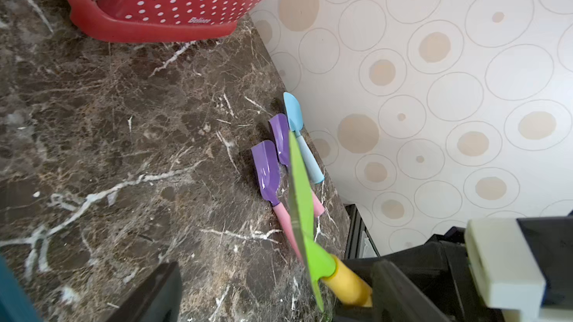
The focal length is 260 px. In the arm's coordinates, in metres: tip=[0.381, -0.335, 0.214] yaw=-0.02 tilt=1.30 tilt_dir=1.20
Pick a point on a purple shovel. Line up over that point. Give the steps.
Purple shovel: at (279, 121)
Where the gripper would land: (63, 310)
Offset right in the picture ≈ 0.230 m
Offset up in the picture ≈ 0.301 m
Picture right, in the arm's axes = (cos(yaw), sin(yaw)) = (cos(-0.02), sin(-0.02)) = (1.000, -0.020)
Picture up, in the arm's axes = (-sin(yaw), cos(yaw)) = (0.020, 1.000)
Move = offset right × picture right + offset up × picture up = 0.230 × (1.000, -0.020) + 0.301 × (0.020, 1.000) = (0.236, 0.296) m
Goal = tip + move = (0.381, -0.335) + (0.236, 0.296) = (0.617, -0.039) m
Distance to move = √(0.236² + 0.296²) = 0.379 m
Lined up before moving (within 0.02 m)? 0.379 ≥ 0.02, so no
